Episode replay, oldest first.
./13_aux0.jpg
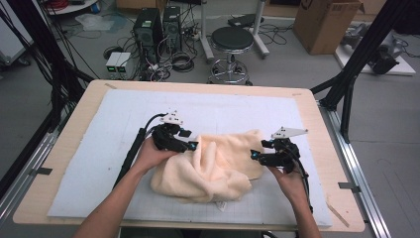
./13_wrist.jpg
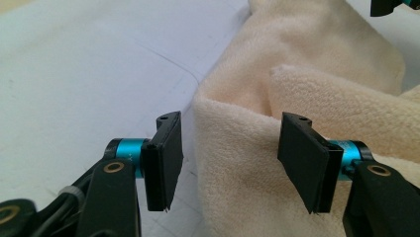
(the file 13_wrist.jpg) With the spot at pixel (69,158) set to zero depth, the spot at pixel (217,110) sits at -1.7 in.
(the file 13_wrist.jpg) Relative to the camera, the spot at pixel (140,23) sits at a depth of 9.8 in.
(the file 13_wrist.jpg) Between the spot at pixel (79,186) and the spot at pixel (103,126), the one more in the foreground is the spot at pixel (79,186).
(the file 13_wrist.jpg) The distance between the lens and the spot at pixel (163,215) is 5.6 in.
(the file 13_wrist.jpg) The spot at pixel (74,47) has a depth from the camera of 8.5 in.
